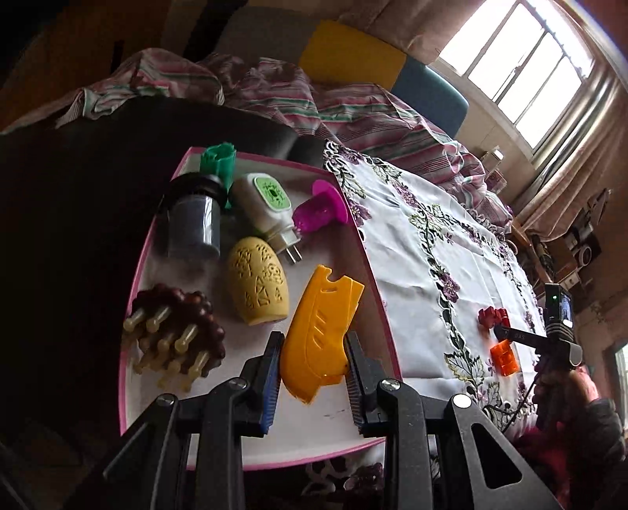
Estimate the camera's range to the pink-rimmed tray at (366, 314).
=> 210 millimeters
What depth would a depth sensor at the camera report for the point at (443, 97)?
=> 721 millimeters
Does the point at (343, 337) appear deeper in the image than the orange block at (504, 356)? Answer yes or no.
=> no
Say which is nearer to the lens: the dark jar at (192, 227) or the brown beaded clip at (176, 337).
=> the brown beaded clip
